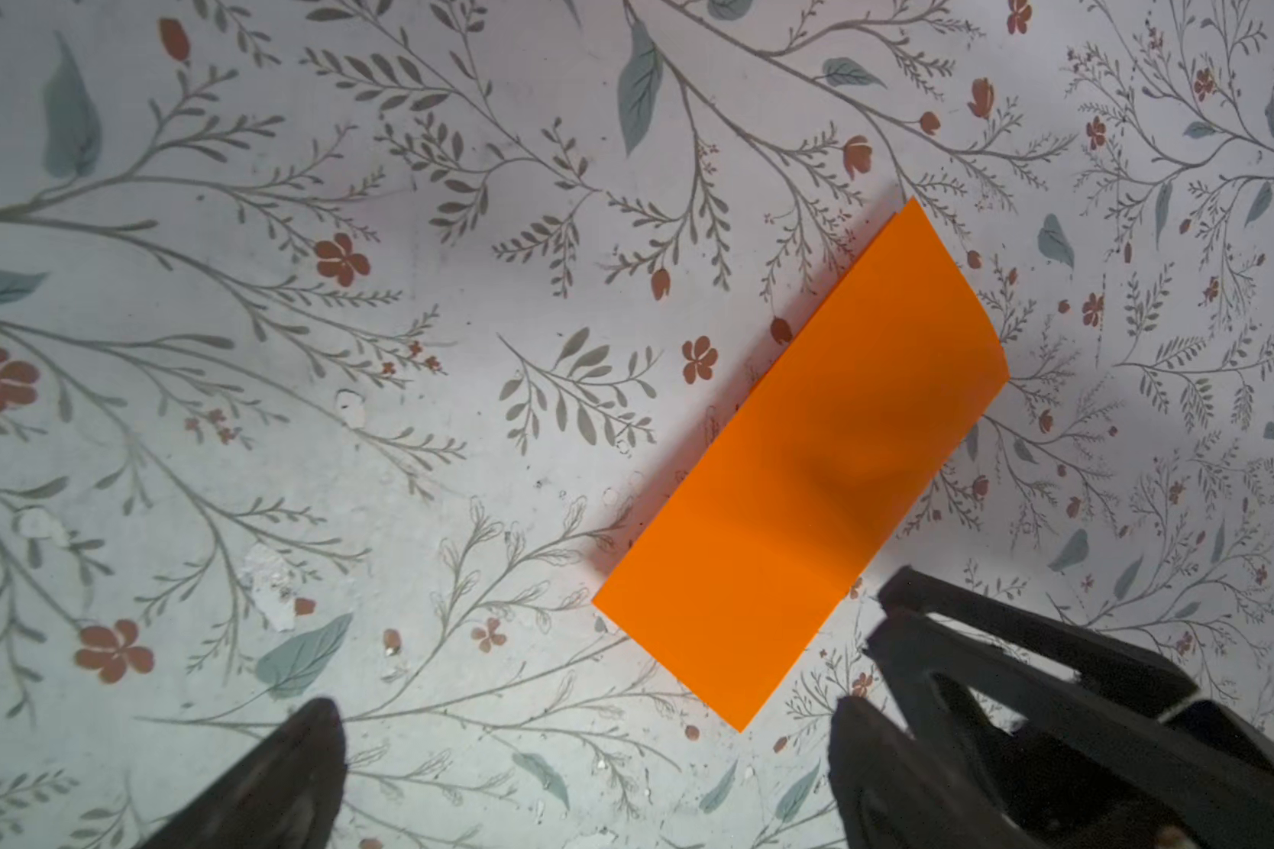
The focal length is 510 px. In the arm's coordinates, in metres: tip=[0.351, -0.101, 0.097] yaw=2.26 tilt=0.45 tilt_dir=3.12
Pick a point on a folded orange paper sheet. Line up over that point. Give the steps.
Folded orange paper sheet: pixel (799, 489)
Going straight down, the gripper lands at: (506, 553)
Gap right in the image: about 0.122 m
Gap up in the image: about 0.014 m
Image right, in the arm's axes = (cos(yaw), sin(yaw)) = (cos(2.26), sin(2.26)) = (-0.636, 0.772)
Image up, in the arm's axes = (-sin(yaw), cos(yaw)) = (-0.772, -0.636)
Move = gap right * image right + gap up * image up = 0.122 * (-0.636, 0.772) + 0.014 * (-0.772, -0.636) = (-0.088, 0.085) m
Target = tip + move = (0.351, -0.101) + (-0.088, 0.085) = (0.263, -0.016) m
Length of the move = sqrt((-0.088)^2 + 0.085^2) = 0.122 m
Lined up before moving (within 0.02 m)? 0.122 >= 0.02, so no
